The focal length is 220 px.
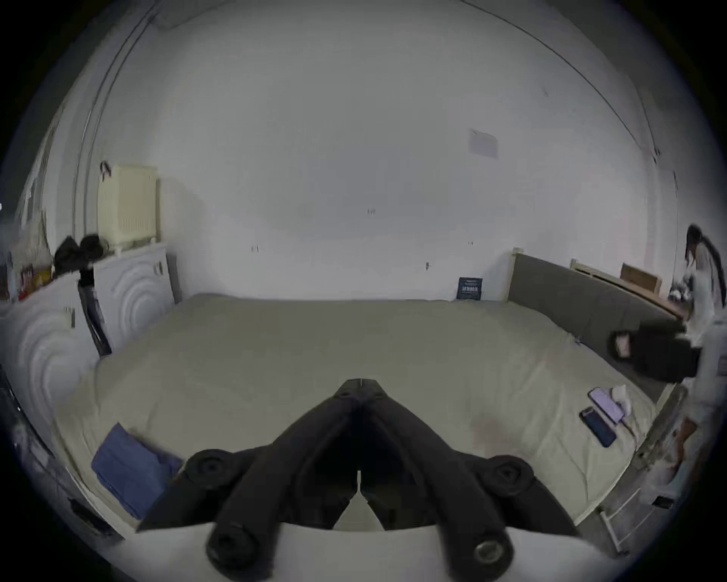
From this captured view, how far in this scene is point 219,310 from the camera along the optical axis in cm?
88.5

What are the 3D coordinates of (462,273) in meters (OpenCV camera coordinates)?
(0.597, -0.115, 1.218)

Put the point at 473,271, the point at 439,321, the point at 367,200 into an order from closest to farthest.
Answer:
the point at 439,321
the point at 367,200
the point at 473,271

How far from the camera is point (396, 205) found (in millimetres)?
1076

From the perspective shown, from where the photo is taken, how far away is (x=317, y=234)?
3.594ft

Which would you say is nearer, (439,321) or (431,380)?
(431,380)

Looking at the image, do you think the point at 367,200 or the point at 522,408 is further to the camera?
the point at 367,200

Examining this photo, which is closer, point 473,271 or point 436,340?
point 436,340

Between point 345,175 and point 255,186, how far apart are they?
50.0 cm

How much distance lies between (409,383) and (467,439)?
0.714 ft

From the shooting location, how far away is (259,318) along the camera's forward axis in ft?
2.81

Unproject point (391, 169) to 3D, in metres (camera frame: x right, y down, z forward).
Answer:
(0.147, -0.649, 1.013)

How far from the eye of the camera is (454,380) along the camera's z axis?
539 millimetres

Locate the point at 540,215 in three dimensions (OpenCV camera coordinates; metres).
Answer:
(1.250, -0.544, 1.116)

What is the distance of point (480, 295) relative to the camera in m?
1.27

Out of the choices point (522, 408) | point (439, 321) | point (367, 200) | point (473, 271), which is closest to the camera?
point (522, 408)

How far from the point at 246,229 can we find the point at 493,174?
1497 mm

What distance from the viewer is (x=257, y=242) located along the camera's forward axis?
42.52 inches

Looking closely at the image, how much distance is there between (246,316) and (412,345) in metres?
0.71

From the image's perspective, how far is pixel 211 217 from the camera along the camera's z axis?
1006mm

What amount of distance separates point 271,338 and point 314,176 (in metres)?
0.82

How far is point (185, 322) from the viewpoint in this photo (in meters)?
0.73

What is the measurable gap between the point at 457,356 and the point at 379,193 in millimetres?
865
